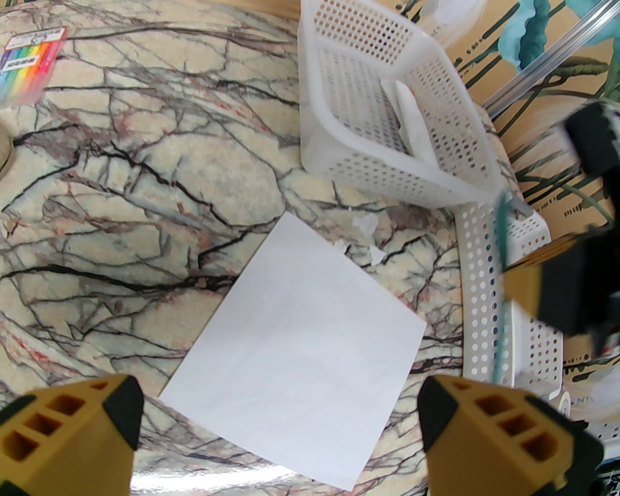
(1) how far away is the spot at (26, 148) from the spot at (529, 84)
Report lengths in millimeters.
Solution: 988 millimeters
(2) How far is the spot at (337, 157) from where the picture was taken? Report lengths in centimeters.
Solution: 28.5 centimeters
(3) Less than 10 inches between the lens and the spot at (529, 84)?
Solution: no
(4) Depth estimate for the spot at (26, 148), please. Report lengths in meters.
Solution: 0.221 meters
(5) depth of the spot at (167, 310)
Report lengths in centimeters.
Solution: 23.3 centimeters
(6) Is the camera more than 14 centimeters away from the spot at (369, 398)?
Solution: yes
